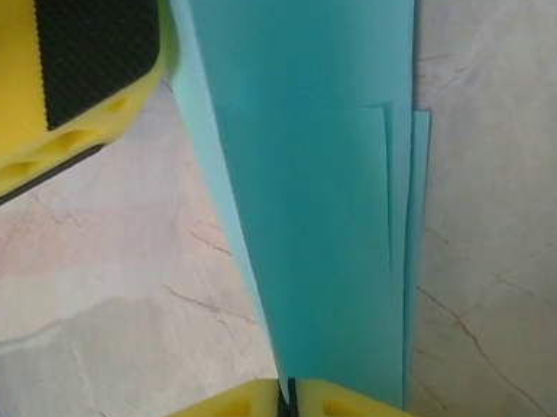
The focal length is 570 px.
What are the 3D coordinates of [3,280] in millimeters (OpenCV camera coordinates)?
(-148, 39, 307)

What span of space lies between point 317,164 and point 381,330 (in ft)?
0.092

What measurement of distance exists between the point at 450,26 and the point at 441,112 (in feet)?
0.038

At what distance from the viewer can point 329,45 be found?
8.7cm

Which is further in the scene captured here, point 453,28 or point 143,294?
point 143,294

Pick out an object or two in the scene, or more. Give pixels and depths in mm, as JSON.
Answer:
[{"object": "paper", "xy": [301, 61], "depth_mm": 89}]

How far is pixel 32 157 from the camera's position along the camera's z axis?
95 mm

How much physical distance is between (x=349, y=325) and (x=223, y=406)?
0.081ft

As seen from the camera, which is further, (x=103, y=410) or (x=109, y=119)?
(x=103, y=410)

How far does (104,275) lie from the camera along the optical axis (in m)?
0.186

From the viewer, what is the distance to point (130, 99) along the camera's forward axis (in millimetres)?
88

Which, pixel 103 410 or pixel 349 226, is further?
pixel 103 410

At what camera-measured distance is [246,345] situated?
124 millimetres

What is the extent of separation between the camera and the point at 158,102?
14.7 cm

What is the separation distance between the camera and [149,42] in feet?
0.255

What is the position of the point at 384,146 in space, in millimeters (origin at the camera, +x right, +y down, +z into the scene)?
(16, -9, 85)

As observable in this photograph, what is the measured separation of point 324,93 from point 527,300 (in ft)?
0.137

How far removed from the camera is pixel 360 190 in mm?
88
